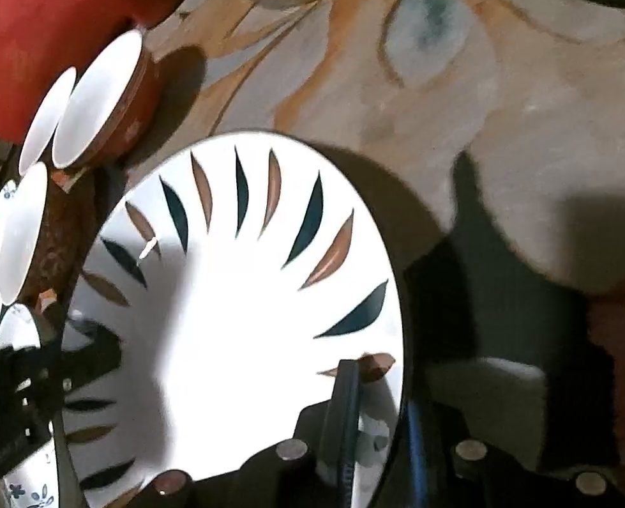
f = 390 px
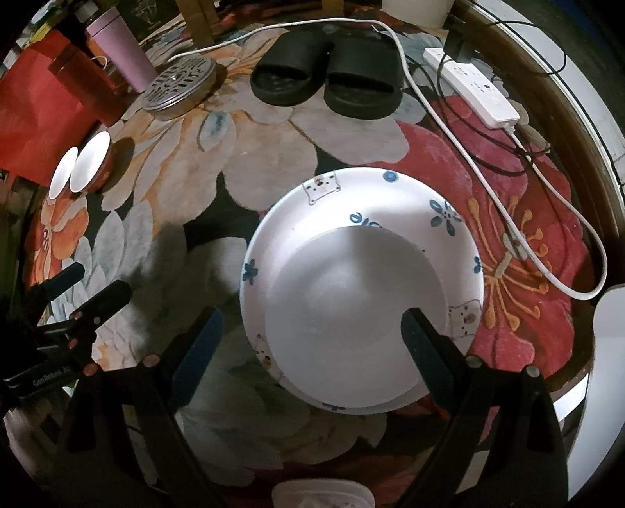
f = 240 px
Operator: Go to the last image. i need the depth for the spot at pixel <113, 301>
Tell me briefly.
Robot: The spot at pixel <113, 301> sits about 11.6 cm away.
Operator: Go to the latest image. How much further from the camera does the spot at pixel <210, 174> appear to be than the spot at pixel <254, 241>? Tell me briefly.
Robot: by 8.2 cm
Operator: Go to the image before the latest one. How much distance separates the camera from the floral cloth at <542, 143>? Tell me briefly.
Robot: The depth is 12.9 cm.
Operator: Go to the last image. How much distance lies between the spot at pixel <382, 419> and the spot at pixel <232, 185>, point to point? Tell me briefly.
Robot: Close to 28.8 cm.
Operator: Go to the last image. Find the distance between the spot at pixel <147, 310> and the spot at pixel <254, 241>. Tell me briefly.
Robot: roughly 17.5 cm
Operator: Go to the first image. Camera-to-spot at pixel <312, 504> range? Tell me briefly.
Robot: Maybe 6.7 cm.
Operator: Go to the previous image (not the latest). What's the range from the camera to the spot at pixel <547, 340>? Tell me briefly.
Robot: 11.3 cm, roughly.
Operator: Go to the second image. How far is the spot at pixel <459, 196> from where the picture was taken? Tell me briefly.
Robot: About 22.5 cm.
